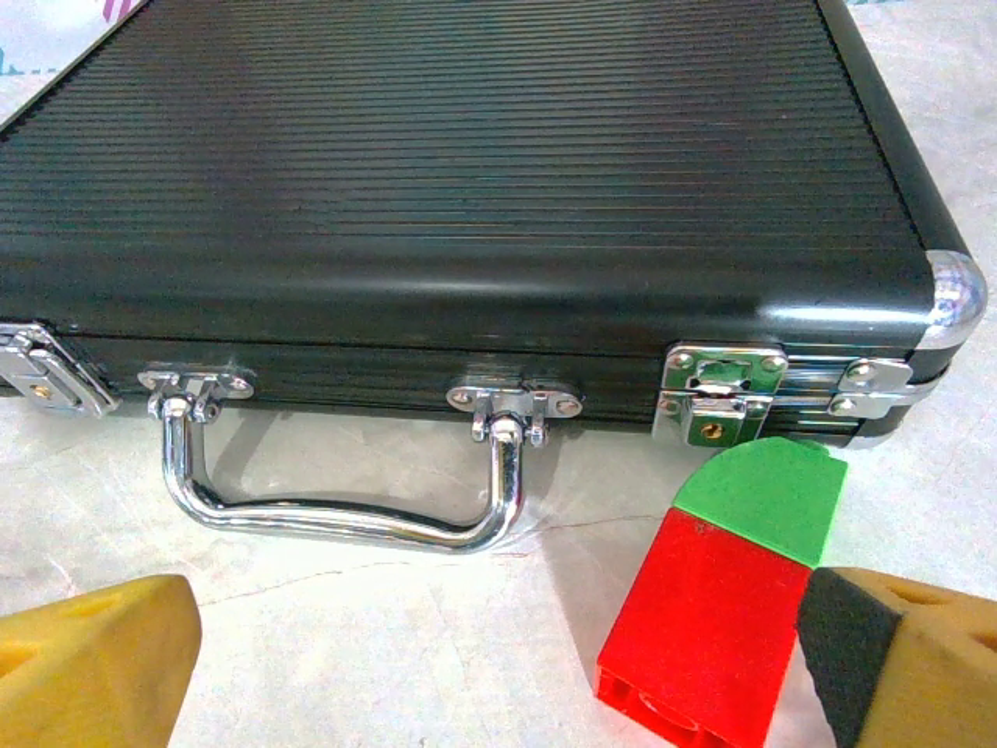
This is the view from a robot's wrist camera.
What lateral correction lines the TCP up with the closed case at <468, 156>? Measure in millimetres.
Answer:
left by 8 mm
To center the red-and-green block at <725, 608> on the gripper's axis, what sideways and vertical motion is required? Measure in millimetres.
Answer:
right by 45 mm and down by 23 mm
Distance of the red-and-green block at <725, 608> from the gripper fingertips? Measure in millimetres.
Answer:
55 mm
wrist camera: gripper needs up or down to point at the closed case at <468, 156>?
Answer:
up
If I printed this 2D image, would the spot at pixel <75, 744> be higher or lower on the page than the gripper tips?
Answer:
lower
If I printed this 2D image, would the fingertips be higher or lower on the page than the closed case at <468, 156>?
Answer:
lower
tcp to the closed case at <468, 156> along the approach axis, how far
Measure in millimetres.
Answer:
112 mm
